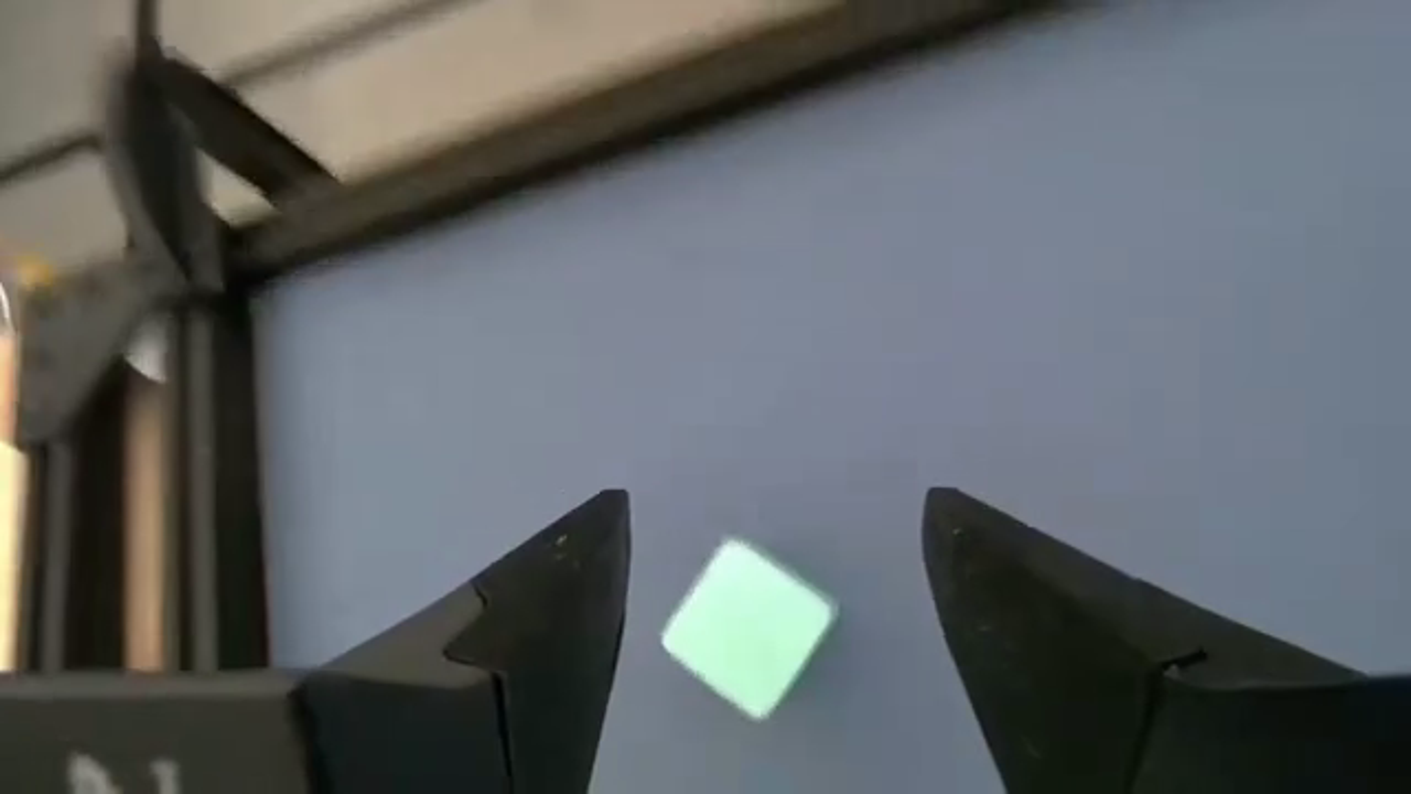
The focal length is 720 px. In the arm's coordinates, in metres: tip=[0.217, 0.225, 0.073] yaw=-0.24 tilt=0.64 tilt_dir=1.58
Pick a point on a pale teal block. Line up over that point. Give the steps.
Pale teal block: pixel (750, 629)
Where the gripper would land: (806, 557)
Error right in the picture ≈ -0.012 m
Error up in the picture ≈ -0.017 m
Picture right, in the arm's axes = (cos(yaw), sin(yaw)) = (cos(-0.24), sin(-0.24)) = (0.971, -0.238)
Picture up, in the arm's axes = (-sin(yaw), cos(yaw)) = (0.238, 0.971)
Move = error right × picture right + error up × picture up = -0.012 × (0.971, -0.238) + (-0.017) × (0.238, 0.971) = (-0.016, -0.014) m
Goal = tip + move = (0.217, 0.225) + (-0.016, -0.014) = (0.201, 0.211) m
Distance to move = √((-0.016)² + (-0.014)²) = 0.021 m
Lined up before moving (within 0.02 m)? 0.021 ≥ 0.02, so no
